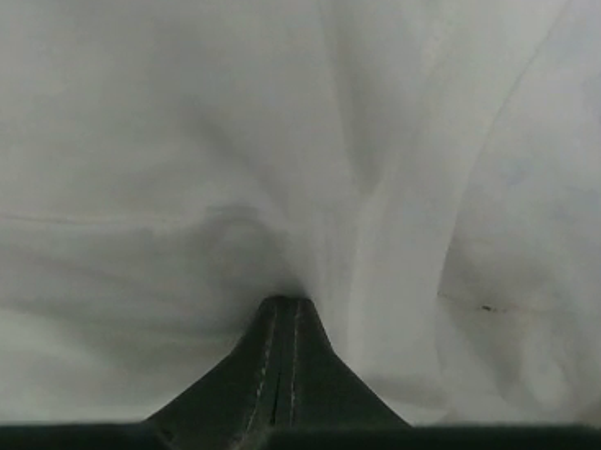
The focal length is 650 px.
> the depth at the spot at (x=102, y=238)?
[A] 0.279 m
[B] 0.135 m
B
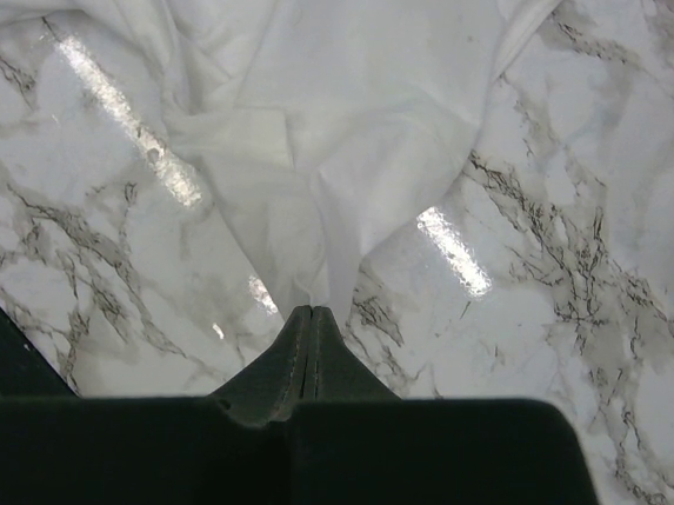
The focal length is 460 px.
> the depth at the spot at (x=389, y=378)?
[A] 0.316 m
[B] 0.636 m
A
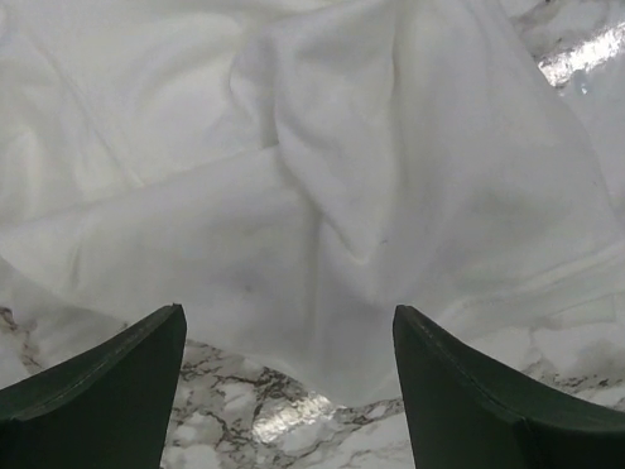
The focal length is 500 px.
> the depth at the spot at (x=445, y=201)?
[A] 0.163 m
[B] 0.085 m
A
